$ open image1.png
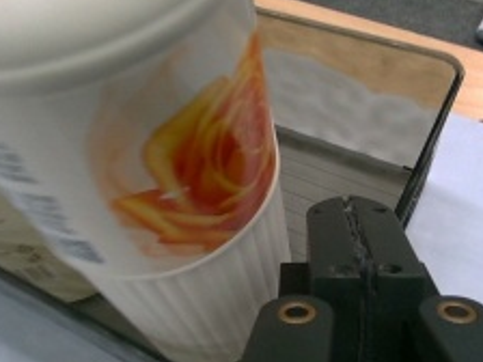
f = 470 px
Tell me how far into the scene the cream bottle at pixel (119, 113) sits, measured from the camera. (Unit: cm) 8 centimetres.
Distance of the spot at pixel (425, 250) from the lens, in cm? 21 centimetres.
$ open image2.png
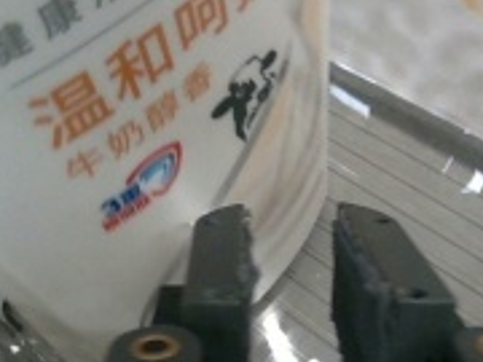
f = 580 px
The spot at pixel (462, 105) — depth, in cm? 20 centimetres.
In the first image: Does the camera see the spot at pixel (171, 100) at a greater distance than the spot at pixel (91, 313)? No.
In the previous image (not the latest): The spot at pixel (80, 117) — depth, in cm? 8 centimetres.
